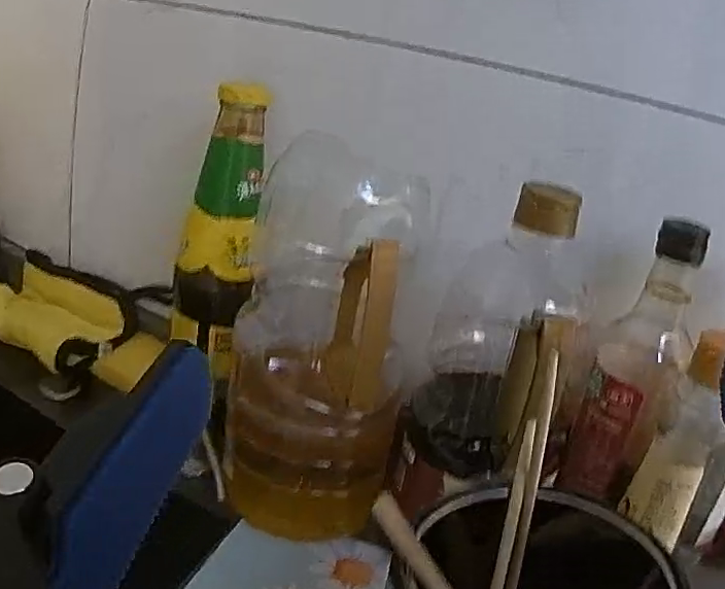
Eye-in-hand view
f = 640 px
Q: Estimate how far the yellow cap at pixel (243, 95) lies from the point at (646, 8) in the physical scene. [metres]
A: 0.273 m
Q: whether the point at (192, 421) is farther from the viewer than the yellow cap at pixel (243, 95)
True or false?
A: false
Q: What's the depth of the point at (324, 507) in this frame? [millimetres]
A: 397 mm
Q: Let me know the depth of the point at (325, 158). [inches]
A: 17.9 in
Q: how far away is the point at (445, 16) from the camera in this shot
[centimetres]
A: 39.2 cm
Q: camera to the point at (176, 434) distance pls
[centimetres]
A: 10.5 cm
